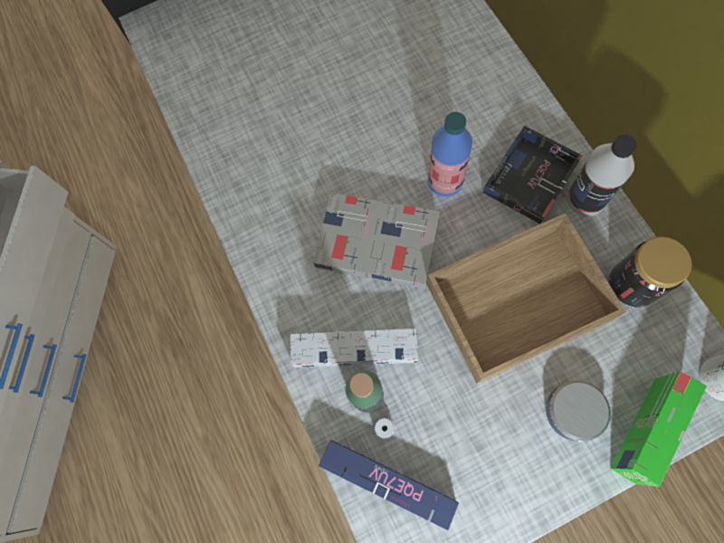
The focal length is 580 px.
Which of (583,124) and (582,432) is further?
(583,124)

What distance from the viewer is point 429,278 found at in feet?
2.923

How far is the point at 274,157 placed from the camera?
1028mm

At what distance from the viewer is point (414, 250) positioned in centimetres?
92.9

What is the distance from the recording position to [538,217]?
3.093 ft

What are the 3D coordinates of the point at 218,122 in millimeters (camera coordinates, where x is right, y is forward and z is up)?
(-261, 1058, 271)

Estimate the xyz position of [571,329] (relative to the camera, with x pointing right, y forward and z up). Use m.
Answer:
(0.324, 0.901, -0.090)

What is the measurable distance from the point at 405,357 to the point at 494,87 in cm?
52.1

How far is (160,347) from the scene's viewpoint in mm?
1851

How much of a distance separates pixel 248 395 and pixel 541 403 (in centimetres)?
111.8

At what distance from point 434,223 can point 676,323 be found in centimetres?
40.2

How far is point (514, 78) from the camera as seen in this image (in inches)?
41.22

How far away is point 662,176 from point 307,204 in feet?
2.341

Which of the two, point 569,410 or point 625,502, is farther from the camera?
point 625,502

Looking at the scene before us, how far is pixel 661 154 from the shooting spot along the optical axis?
1130 millimetres

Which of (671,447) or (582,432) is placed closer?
(671,447)

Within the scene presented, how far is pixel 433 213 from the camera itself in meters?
0.946
